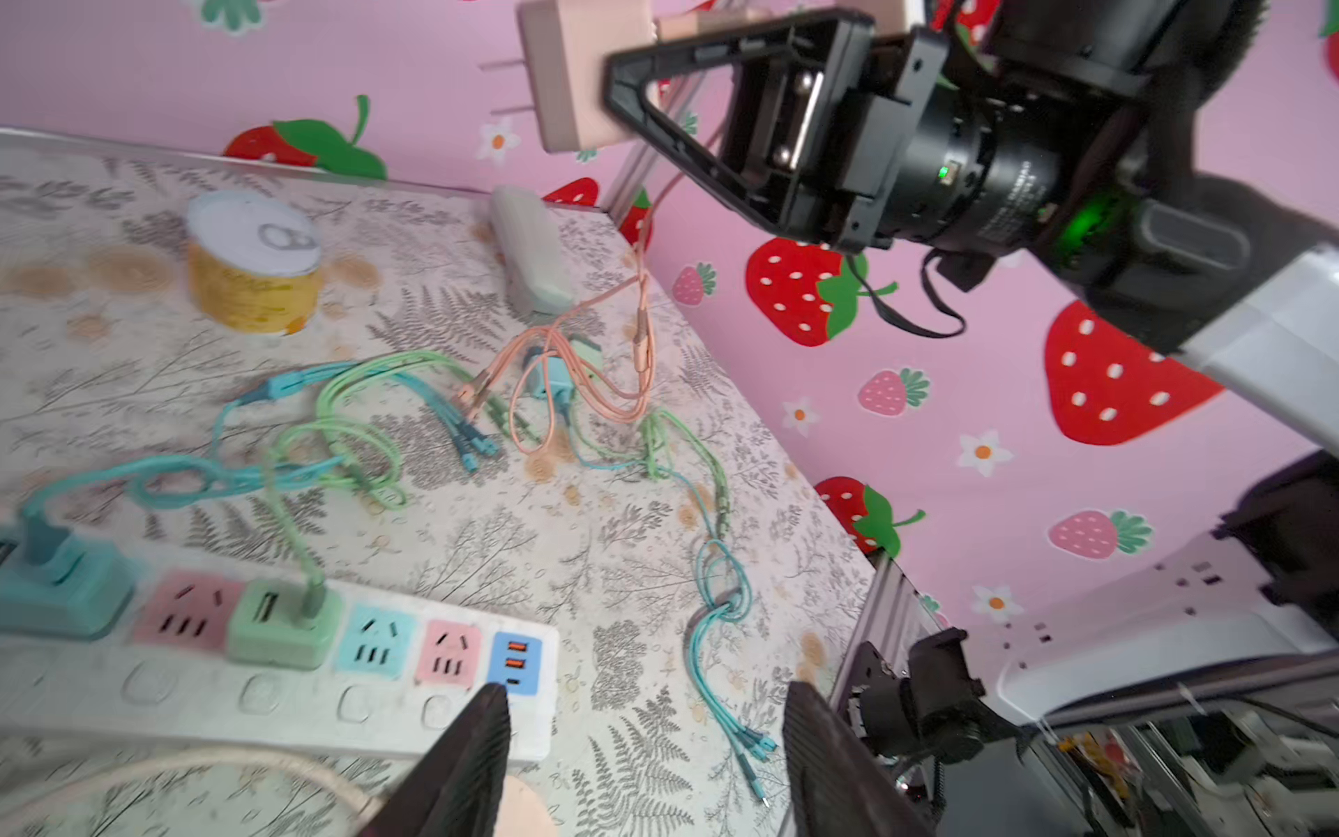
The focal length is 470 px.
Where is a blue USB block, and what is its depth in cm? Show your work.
Location: (517, 663)
Edge pixels: (491, 659), (541, 668)
Size in pixels = √((541 − 491)² + (668 − 659)²) = 51 px
True size ≈ 3.3 cm
Depth = focal length × true size / size in pixels = 470 × 3.3 / 51 = 30.4 cm
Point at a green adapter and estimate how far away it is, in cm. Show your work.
Location: (286, 626)
Edge pixels: (279, 666), (289, 582)
Size in pixels = √((289 − 279)² + (666 − 582)²) = 85 px
True size ≈ 4.0 cm
Depth = focal length × true size / size in pixels = 470 × 4.0 / 85 = 22.1 cm
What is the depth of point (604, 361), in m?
0.588
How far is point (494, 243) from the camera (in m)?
0.581
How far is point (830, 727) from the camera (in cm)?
7.8
